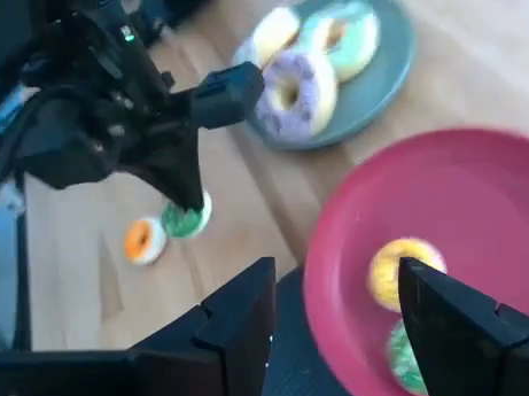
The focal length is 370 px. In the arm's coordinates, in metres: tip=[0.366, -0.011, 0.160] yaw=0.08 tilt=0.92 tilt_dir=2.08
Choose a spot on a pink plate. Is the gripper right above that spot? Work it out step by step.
Pink plate: at (506, 230)
Spot straight below the gripper: (442, 334)
Error right in the image ≈ 0.051 m
Error up in the image ≈ 0.063 m
Image right, in the arm's axes = (cos(yaw), sin(yaw)) = (cos(0.08), sin(0.08)) = (0.997, 0.080)
Image up, in the arm's axes = (-sin(yaw), cos(yaw)) = (-0.080, 0.997)
Move = error right * image right + error up * image up = 0.051 * (0.997, 0.080) + 0.063 * (-0.080, 0.997) = (0.046, 0.067) m
Target = tip + move = (0.366, -0.011) + (0.046, 0.067) = (0.412, 0.056) m
Distance to move = sqrt(0.046^2 + 0.067^2) = 0.081 m
Lined up (within 0.02 m)? 0.081 >= 0.02, so no
